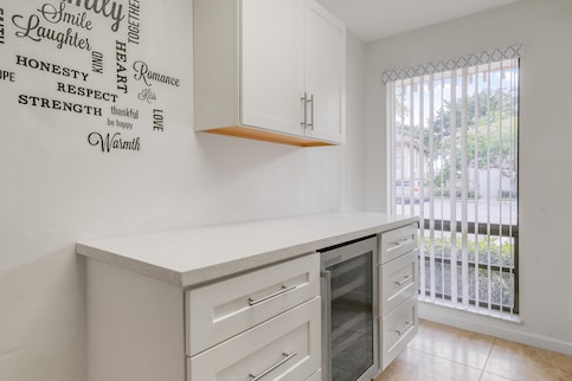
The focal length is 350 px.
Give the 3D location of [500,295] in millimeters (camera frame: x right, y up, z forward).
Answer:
(1564, -766, 2561)

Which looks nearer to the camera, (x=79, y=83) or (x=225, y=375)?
(x=225, y=375)

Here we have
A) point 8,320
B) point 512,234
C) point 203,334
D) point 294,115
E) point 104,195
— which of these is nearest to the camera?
point 203,334

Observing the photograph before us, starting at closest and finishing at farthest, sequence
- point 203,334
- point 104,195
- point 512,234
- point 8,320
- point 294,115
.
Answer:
point 203,334 → point 8,320 → point 104,195 → point 294,115 → point 512,234

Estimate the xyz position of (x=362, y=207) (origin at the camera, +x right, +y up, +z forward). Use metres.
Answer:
(0.69, -0.16, 3.16)

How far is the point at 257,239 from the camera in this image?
1.35m

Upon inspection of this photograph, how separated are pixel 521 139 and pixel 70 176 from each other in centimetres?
271

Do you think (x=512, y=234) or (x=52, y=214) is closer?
(x=52, y=214)

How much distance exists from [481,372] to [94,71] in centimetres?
257

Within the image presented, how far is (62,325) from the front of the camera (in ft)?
4.09

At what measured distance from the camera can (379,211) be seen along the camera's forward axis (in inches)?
121

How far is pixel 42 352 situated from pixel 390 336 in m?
1.62

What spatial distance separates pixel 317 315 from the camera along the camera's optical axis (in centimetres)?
135

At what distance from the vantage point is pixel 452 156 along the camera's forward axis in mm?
2689

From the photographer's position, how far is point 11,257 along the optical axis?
112cm

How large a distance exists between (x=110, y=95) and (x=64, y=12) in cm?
31

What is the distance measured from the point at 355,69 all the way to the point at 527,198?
1646 millimetres

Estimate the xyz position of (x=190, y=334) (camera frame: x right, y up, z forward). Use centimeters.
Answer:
(-25, -37, 89)

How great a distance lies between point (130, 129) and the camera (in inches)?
56.8

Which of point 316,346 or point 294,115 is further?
point 294,115

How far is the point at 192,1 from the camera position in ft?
5.47

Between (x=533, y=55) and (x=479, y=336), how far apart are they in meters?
2.02

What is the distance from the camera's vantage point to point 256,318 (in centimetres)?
108
